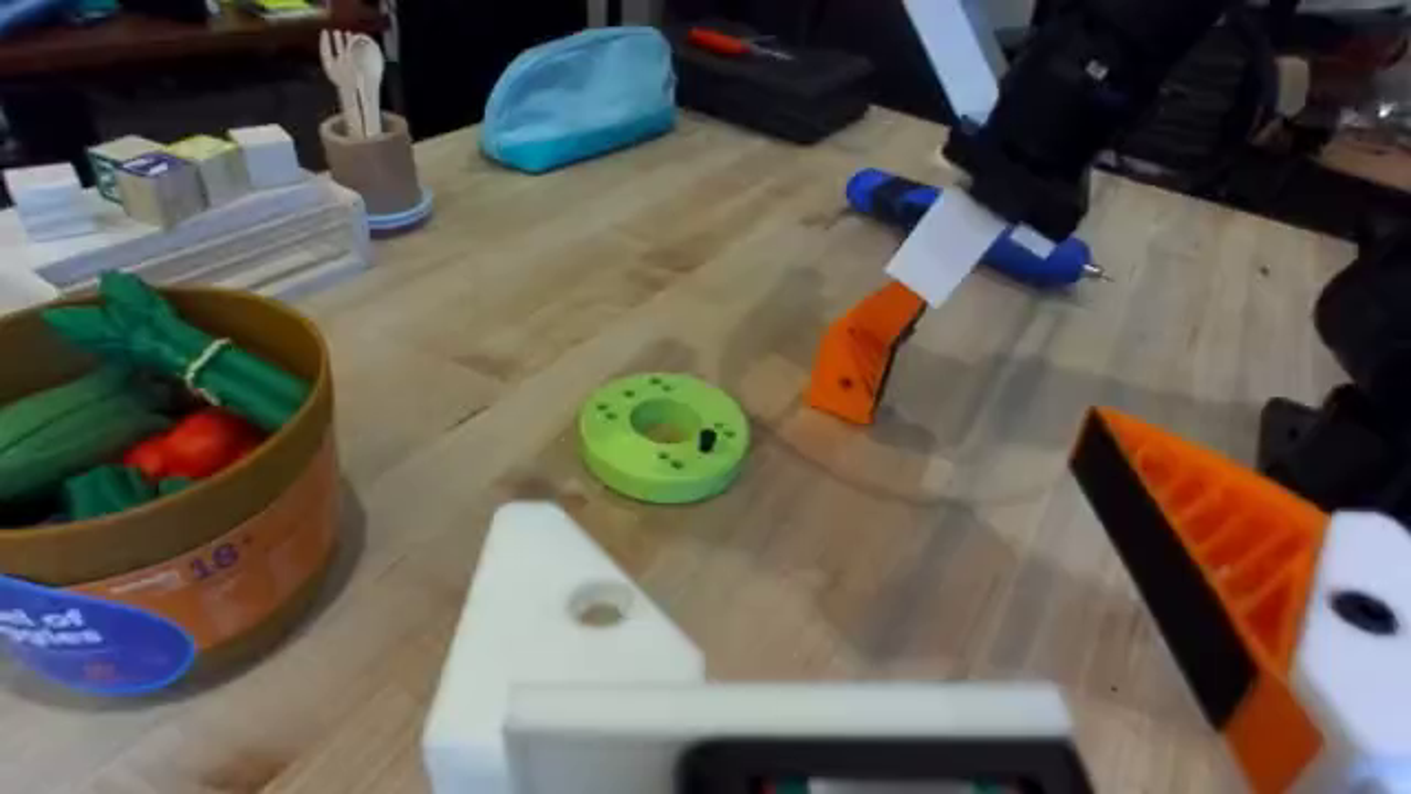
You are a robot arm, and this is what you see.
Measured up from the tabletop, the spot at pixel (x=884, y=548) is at 0.0cm.
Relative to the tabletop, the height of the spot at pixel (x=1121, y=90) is 20.4cm.
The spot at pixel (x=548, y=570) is 20.4cm above the tabletop.
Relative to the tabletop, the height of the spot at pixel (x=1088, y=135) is 18.6cm.
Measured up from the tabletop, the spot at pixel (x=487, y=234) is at 0.0cm.
